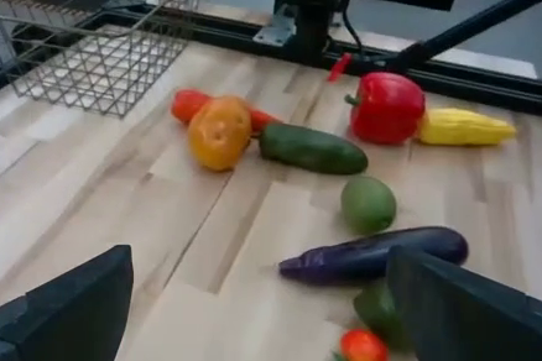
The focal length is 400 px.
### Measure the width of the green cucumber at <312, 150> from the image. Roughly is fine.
2 inches

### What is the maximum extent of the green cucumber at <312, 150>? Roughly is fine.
5 inches

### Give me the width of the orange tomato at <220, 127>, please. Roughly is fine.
3 inches

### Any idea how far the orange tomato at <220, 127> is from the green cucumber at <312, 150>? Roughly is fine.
4 inches

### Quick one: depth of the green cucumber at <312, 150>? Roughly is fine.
17 inches

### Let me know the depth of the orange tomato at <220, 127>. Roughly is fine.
17 inches

